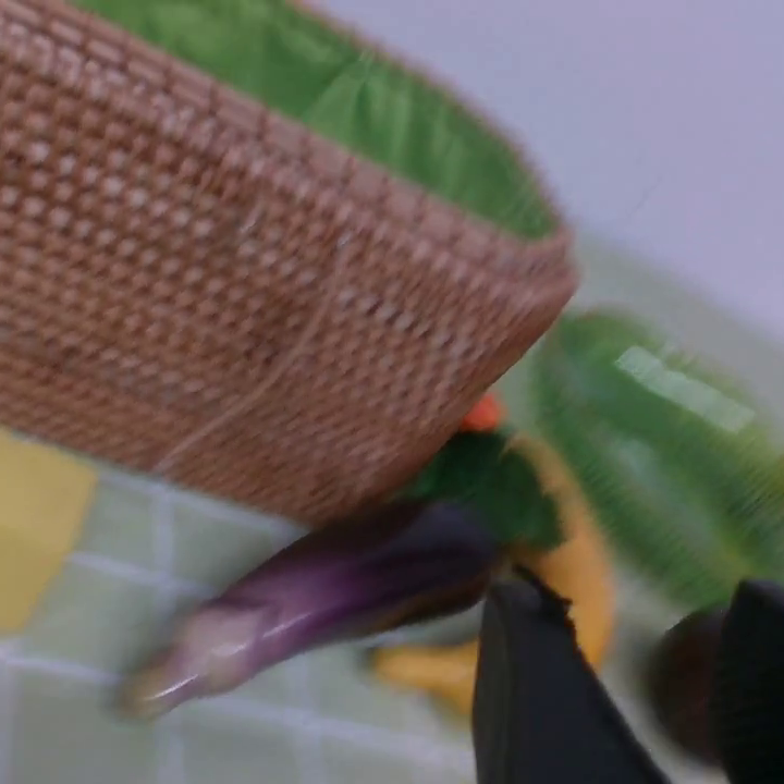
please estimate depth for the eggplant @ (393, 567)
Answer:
I'd estimate 12.8 inches.
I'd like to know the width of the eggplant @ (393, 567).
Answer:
My estimate is 1.3 inches.
